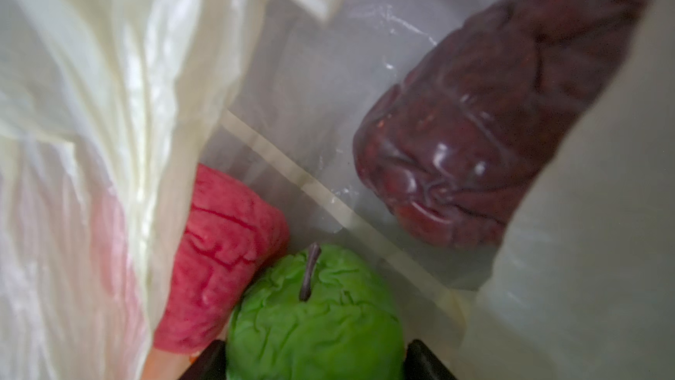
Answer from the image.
Query: Is the green fruit inside 5.3 cm of the manipulator's finger tips? Return JSON.
Result: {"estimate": true}
